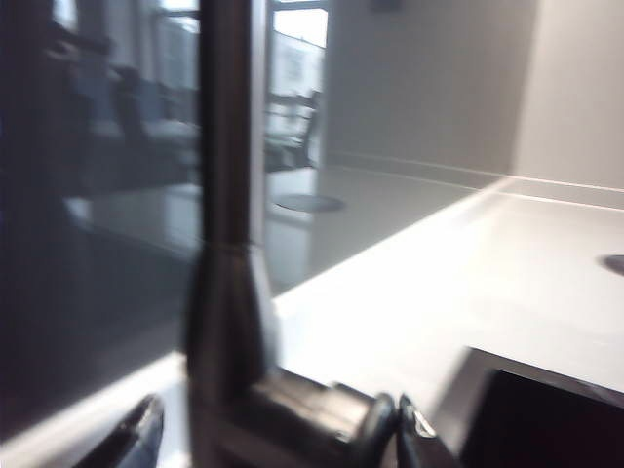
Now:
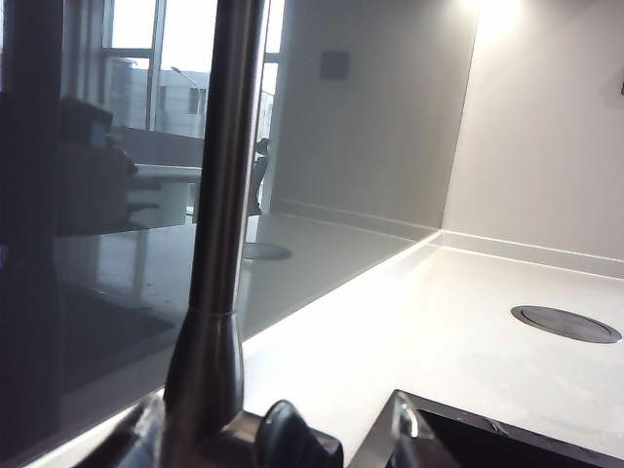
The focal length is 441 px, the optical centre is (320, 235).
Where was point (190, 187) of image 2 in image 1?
hidden
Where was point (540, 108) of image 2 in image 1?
out of view
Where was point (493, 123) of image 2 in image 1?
[570, 51]
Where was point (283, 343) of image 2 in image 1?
[336, 297]
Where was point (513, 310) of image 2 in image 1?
[600, 259]
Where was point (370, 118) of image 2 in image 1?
[428, 42]
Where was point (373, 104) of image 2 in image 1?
[431, 26]
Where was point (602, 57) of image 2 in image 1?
out of view
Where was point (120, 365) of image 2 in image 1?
[149, 319]
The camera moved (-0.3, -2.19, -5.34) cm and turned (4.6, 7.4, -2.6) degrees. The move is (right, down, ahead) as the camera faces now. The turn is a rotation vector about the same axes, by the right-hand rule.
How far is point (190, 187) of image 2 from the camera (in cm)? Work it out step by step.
Match in image 1: hidden, so can't triangulate
Estimated depth ≈ 32.3 cm
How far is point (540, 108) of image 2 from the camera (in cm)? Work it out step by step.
Match in image 1: out of view, so can't triangulate
Estimated depth ≈ 120.0 cm
